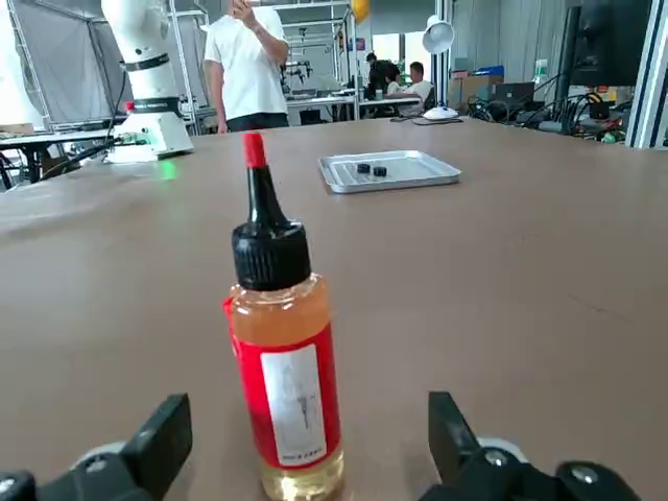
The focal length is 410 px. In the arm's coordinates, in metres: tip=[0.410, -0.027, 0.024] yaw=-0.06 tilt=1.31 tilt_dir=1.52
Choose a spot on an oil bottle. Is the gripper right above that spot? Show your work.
Oil bottle: at (285, 386)
Going straight down, the gripper lands at: (320, 451)
Error right in the image ≈ -0.006 m
Error up in the image ≈ -0.022 m, after correcting for the viewing angle (in raw pixels, the point is above the landing spot)
Image right, in the arm's axes = (cos(yaw), sin(yaw)) = (cos(-0.06), sin(-0.06)) = (0.998, -0.060)
Image up, in the arm's axes = (-sin(yaw), cos(yaw)) = (0.060, 0.998)
Move = error right * image right + error up * image up = -0.006 * (0.998, -0.060) + (-0.022) * (0.060, 0.998) = (-0.007, -0.022) m
Target = tip + move = (0.410, -0.027) + (-0.007, -0.022) = (0.403, -0.049) m
Distance to move = sqrt((-0.007)^2 + (-0.022)^2) = 0.023 m
Lined up (within 0.02 m)? 0.023 >= 0.02, so no
